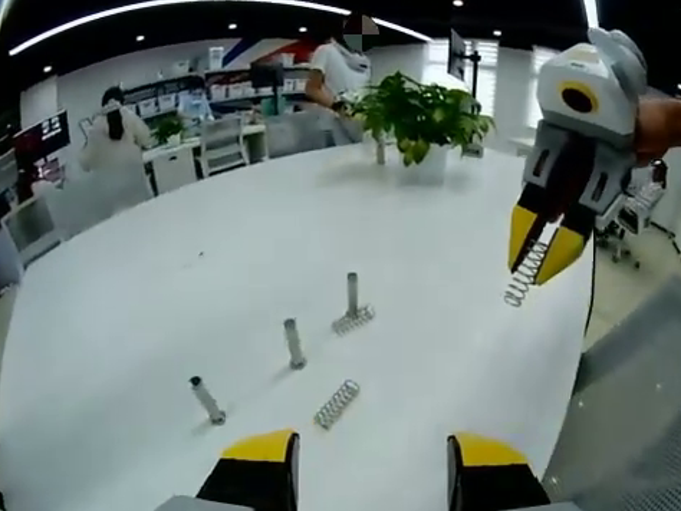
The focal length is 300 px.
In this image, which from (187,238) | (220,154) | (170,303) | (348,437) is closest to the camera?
(348,437)

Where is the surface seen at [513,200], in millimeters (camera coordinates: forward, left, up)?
(780, -499, 179)

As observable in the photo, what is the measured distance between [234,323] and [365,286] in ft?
0.59

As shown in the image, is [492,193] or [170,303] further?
[492,193]

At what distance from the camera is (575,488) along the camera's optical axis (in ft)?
0.48

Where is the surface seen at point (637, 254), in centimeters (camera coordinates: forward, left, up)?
(223.8, -335.1, 17.3)

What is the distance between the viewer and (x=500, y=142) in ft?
14.75

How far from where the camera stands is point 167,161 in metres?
2.47

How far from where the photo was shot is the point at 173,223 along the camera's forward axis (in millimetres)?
679

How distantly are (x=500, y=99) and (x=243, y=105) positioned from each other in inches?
182.60

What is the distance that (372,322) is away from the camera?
34.7 cm

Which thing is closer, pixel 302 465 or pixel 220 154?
pixel 302 465

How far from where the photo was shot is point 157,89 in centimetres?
405.6

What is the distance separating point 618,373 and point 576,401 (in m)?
0.06

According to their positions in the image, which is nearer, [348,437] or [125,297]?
[348,437]

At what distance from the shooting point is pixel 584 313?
0.34 metres

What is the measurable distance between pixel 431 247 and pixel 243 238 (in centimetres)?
34.7

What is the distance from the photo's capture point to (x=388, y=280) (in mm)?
421

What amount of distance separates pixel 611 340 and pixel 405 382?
0.26 meters

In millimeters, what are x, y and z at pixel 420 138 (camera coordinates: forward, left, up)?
(773, -208, 328)

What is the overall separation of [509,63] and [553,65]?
19.598 ft

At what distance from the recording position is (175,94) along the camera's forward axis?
430.5 centimetres

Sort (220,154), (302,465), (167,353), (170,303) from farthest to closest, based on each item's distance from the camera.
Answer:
(220,154) → (170,303) → (167,353) → (302,465)
